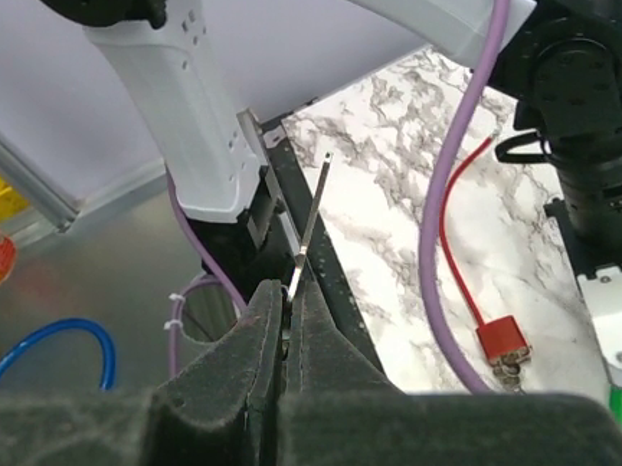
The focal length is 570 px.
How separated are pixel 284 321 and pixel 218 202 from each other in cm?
35.2

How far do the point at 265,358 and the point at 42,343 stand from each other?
0.658m

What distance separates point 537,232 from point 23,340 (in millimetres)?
581

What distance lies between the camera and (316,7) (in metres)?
0.713

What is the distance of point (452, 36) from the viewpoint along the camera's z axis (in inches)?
10.62

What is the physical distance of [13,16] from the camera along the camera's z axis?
24.00 inches

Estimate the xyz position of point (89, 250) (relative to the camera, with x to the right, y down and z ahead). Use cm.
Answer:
(-28.7, 2.3, 73.7)

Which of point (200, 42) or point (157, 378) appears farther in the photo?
point (157, 378)

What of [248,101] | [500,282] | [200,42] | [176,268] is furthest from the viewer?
[248,101]

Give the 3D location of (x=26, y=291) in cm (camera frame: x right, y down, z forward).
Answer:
(-36.8, 7.5, 73.4)

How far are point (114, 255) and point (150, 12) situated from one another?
46.6 cm

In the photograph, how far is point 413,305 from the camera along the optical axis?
20.51 inches

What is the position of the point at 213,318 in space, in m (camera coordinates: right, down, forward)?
(-0.102, 0.090, 0.596)

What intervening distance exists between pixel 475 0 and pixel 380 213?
356 millimetres

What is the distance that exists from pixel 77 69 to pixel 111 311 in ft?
0.955

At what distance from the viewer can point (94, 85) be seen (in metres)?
0.694

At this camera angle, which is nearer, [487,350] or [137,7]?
[137,7]

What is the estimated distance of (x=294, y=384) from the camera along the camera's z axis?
81mm

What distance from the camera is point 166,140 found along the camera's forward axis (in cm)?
40.7

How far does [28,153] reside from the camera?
2.392 ft

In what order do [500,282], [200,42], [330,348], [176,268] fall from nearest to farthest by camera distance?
[330,348], [200,42], [500,282], [176,268]

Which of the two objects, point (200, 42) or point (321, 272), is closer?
point (200, 42)

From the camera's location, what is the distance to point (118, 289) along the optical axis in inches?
26.50
